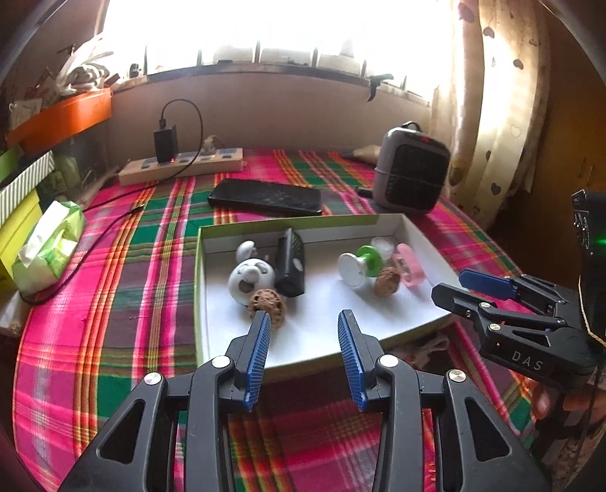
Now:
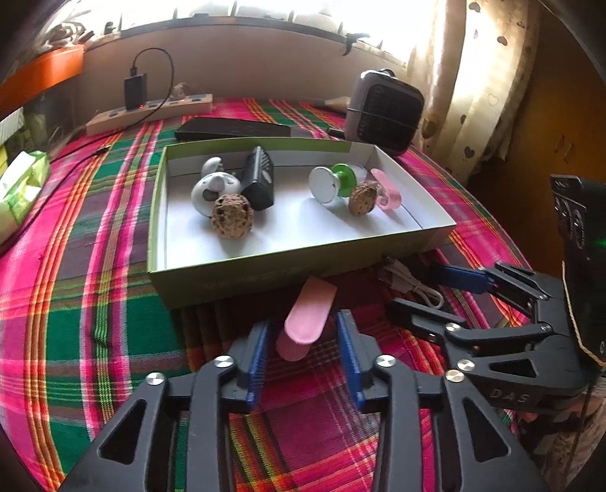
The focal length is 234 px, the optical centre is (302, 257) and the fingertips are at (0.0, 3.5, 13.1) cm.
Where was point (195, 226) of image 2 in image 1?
[233, 313]
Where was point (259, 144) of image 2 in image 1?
[290, 225]
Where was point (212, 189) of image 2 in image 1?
[248, 281]
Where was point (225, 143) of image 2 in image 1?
[258, 224]
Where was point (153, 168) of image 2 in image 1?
[189, 241]
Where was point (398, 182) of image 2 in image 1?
[422, 255]
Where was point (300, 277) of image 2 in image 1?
[327, 369]
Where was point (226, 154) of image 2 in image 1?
[259, 235]
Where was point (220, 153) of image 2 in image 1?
[253, 234]
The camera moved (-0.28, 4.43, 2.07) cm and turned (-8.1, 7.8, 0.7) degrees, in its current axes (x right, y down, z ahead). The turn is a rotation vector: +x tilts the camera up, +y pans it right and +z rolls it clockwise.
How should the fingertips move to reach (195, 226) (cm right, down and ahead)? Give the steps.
Match in image 1: (233, 313)
Lens distortion: too large to triangulate
Depth ≈ 15.9 cm
Right of the camera ≈ -7.9 cm
Down from the camera ≈ -2.2 cm
From the fingertips = (right, down, depth) - fingertips = (-7.9, -2.2, 15.9) - (0.0, 3.5, 13.1) = (-7.9, -5.7, 2.8) cm
Would closing now pinch that exact spot? no
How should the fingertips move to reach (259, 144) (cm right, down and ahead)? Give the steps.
Match in image 1: (290, 225)
Lens distortion: too large to triangulate
Depth ≈ 20.7 cm
Right of the camera ≈ -4.2 cm
Down from the camera ≈ -11.1 cm
From the fingertips = (right, down, depth) - fingertips = (-4.2, -11.1, 20.7) - (0.0, 3.5, 13.1) = (-4.2, -14.6, 7.6) cm
Would closing now pinch that exact spot? no
